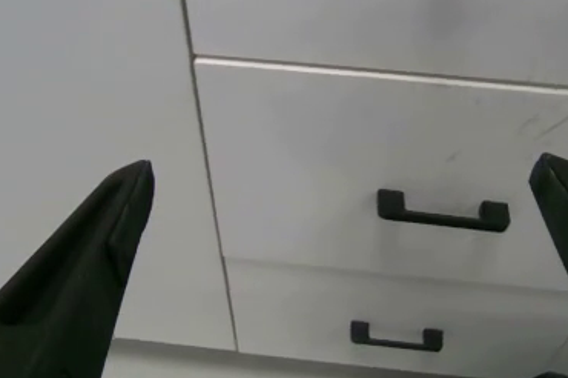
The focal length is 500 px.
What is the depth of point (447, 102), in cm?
32.9
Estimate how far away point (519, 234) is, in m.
0.419
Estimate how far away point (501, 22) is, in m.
0.288
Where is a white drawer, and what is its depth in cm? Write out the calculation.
Location: (507, 326)
Edge pixels: (234, 306), (564, 340)
Span in pixels = sqrt((564 - 234)^2 + (340 - 306)^2) = 332 px
Actual span: about 36.0 cm
Distance = focal length * actual span / span in pixels = 500 * 36.0 / 332 = 54.2 cm
